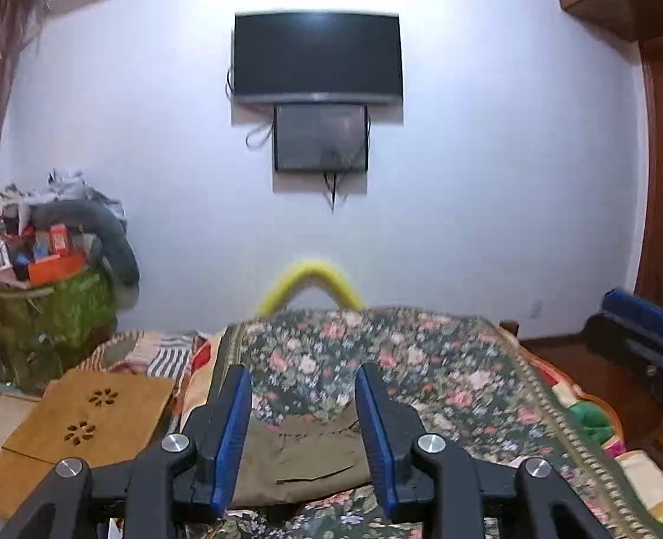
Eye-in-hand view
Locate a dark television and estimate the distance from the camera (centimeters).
x=316, y=57, 138 centimetres

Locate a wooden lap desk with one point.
x=89, y=428

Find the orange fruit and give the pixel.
No orange fruit in view, so I can't say.

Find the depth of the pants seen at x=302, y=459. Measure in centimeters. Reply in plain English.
Roughly 50 centimetres.

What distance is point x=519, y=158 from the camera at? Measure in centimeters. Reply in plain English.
The camera is 164 centimetres from point x=519, y=158.

